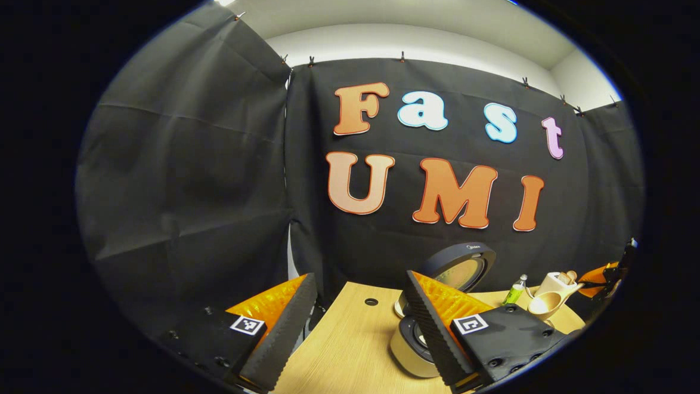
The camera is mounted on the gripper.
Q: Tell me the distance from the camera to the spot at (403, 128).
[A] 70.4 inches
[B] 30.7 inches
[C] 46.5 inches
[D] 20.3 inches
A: B
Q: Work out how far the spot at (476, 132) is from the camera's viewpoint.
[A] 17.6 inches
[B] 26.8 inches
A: B
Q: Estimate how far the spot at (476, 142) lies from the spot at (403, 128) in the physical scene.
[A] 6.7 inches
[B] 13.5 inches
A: B
